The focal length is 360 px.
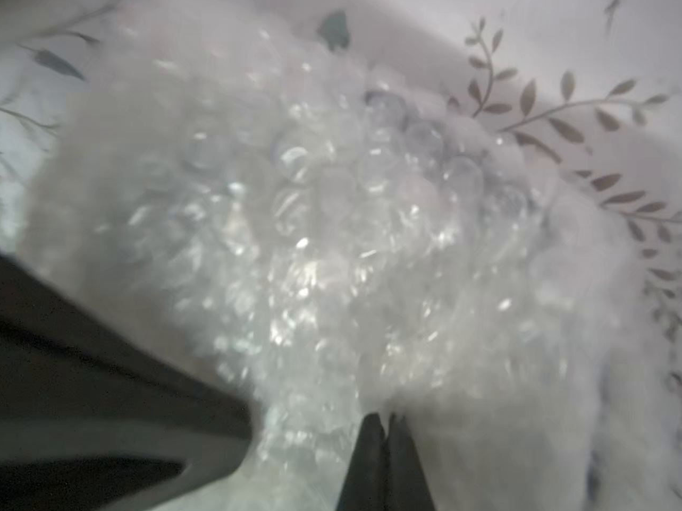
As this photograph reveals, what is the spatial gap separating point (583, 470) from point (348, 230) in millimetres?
86

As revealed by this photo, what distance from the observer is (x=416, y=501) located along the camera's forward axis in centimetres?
6.7

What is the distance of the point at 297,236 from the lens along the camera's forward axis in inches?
4.12

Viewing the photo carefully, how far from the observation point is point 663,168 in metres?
0.078

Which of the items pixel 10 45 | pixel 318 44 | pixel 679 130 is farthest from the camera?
pixel 10 45

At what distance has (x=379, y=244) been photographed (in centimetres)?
9.7

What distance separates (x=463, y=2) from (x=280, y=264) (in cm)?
8.6

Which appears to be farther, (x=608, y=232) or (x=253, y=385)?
(x=253, y=385)

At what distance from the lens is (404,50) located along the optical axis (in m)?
0.100

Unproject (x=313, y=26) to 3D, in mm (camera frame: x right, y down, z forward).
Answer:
(-8, -67, 110)

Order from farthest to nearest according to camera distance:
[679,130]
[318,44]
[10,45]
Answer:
[10,45] → [318,44] → [679,130]

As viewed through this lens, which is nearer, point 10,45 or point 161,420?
point 161,420

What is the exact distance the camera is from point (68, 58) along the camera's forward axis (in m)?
0.149

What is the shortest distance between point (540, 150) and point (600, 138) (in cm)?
1.4

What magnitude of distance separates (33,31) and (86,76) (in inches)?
1.30

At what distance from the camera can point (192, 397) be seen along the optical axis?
0.308ft

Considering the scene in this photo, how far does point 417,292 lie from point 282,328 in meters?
0.040

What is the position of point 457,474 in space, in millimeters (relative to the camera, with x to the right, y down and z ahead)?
(32, 54, 95)

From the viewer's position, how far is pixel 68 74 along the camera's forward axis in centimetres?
15.0

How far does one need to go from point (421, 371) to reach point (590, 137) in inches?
2.88

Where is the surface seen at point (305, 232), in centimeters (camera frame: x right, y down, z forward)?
(-0.9, -0.6, 10.4)

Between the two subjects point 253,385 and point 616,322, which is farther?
point 253,385

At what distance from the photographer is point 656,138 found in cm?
7.8
